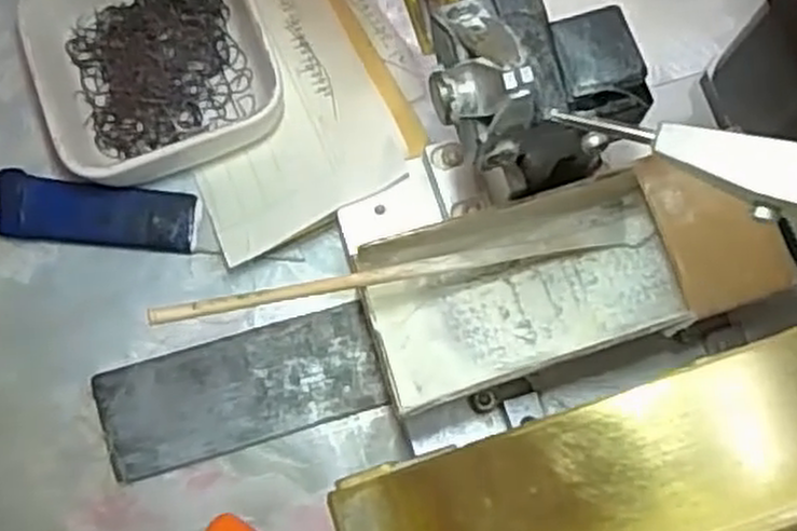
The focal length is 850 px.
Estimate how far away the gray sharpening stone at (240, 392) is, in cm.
29.7
